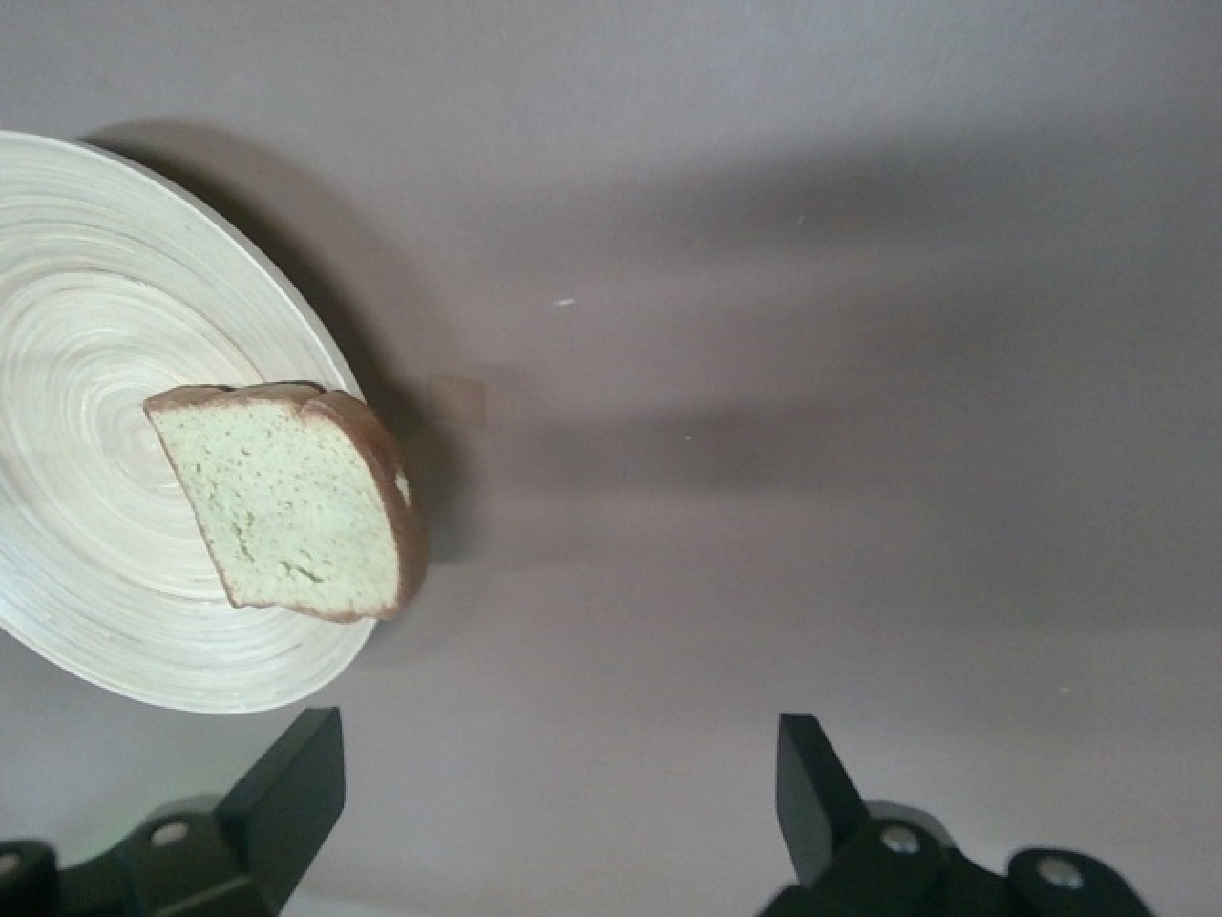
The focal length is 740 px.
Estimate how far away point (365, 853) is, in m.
0.53
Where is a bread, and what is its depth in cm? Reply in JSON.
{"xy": [291, 472], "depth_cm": 31.4}
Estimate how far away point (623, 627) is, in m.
0.37
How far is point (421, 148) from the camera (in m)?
0.29
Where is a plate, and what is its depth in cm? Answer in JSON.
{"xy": [134, 295], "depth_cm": 33.4}
